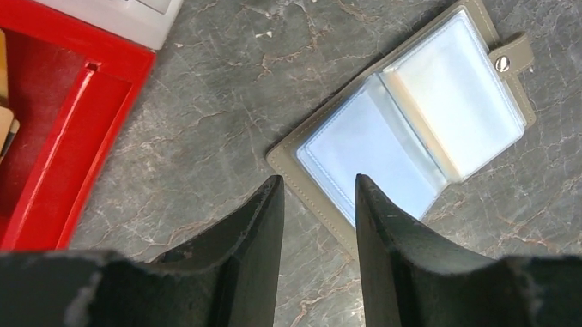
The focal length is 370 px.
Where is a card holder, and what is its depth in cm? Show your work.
Location: (430, 112)
Endpoints: (310, 209), (525, 37)
Span in pixels = √((525 - 310)² + (209 - 37)²) = 275 px
Physical span ≈ 16.9 cm
Distance from the camera = focal length × physical span / span in pixels = 370 × 16.9 / 275 = 22.7 cm
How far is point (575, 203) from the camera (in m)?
0.308
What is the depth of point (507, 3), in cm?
24.4
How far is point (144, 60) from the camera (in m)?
0.157
